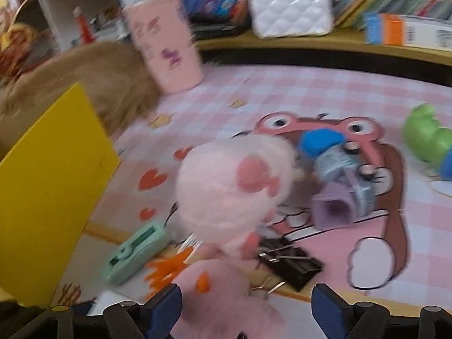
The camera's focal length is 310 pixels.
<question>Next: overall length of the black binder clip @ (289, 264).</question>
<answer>Best guess, 4.6 centimeters.</answer>
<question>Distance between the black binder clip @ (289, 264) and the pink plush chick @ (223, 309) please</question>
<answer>That's roughly 9.3 centimeters.</answer>
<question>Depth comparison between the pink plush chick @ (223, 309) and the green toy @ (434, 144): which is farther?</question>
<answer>The green toy is the more distant one.</answer>
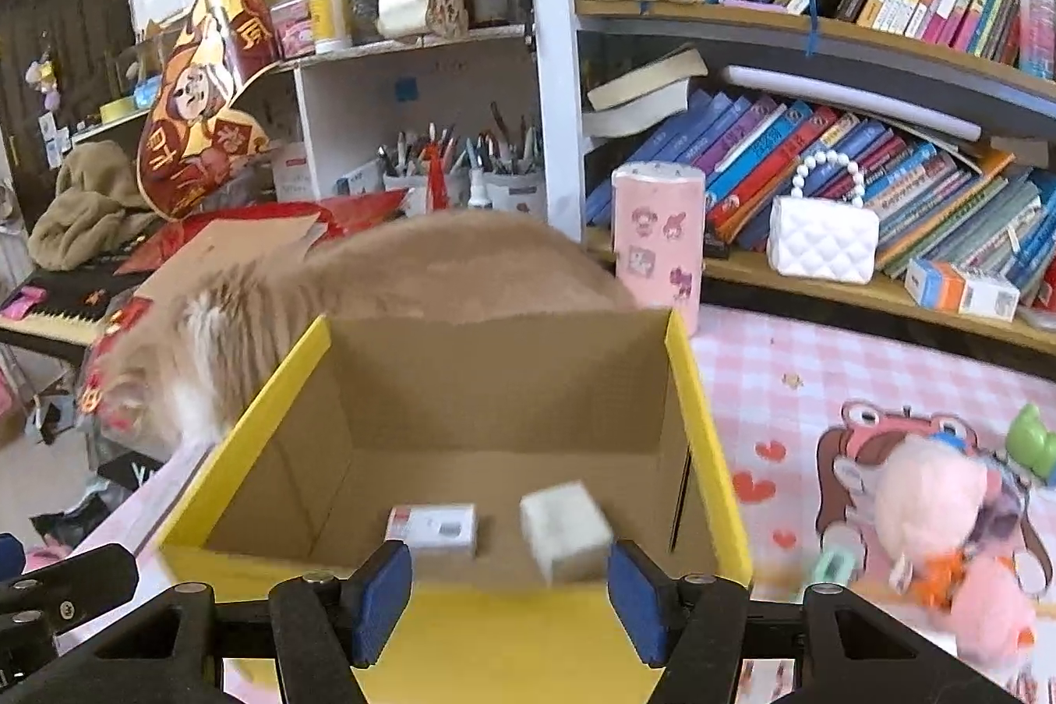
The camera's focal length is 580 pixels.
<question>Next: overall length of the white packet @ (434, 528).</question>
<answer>Best guess, 5.8 centimeters.</answer>
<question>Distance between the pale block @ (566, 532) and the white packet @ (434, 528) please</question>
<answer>That's roughly 8.4 centimeters.</answer>
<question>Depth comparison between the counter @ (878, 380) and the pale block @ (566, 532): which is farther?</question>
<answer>The counter is the more distant one.</answer>
